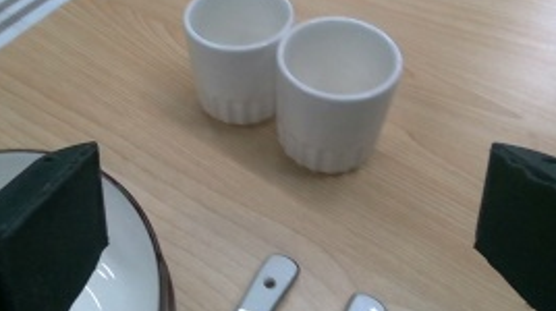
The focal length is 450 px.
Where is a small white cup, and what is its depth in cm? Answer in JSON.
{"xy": [239, 13], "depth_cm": 28.2}
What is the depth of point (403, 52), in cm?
33.0
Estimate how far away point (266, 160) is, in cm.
27.5
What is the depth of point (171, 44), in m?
0.342
